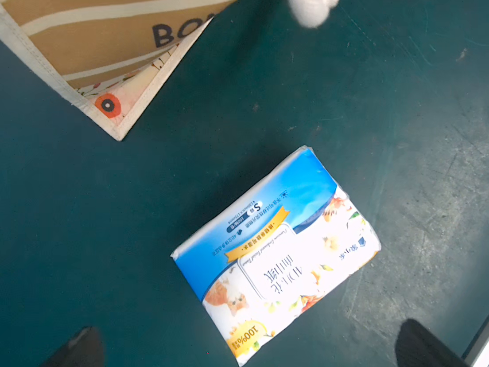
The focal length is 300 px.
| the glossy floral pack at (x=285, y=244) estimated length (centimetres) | 12.5 |
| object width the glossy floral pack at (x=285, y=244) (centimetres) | 8.7 |
